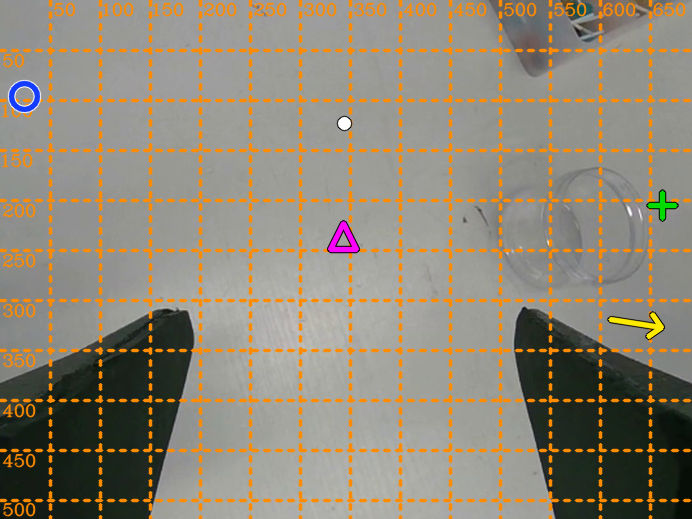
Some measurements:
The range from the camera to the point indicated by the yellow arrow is 46.9 centimeters.
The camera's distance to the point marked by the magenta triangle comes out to 37.7 centimeters.
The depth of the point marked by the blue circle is 31.9 centimeters.
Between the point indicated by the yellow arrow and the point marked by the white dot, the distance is 31.7 centimeters.
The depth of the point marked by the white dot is 38.9 centimeters.
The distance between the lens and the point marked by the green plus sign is 49.0 centimeters.
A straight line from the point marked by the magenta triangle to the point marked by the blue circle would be 20.5 centimeters long.
